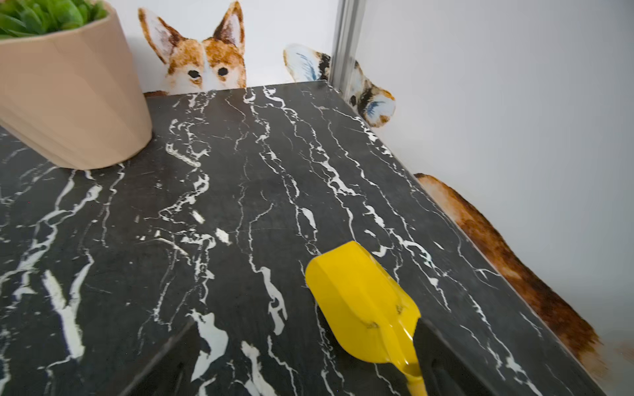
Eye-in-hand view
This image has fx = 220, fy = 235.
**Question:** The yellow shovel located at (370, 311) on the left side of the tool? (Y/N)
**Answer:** N

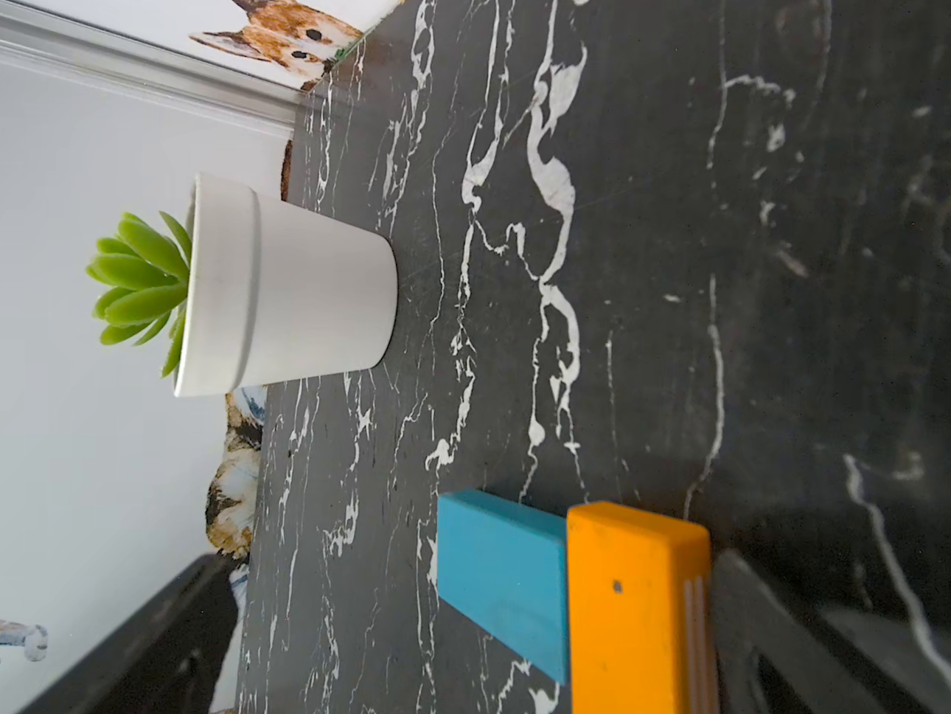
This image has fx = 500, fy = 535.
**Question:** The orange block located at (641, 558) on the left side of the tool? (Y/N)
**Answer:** N

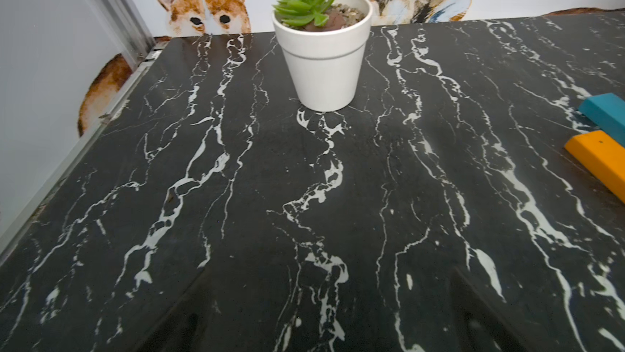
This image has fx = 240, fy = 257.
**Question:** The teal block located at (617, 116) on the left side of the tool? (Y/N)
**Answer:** N

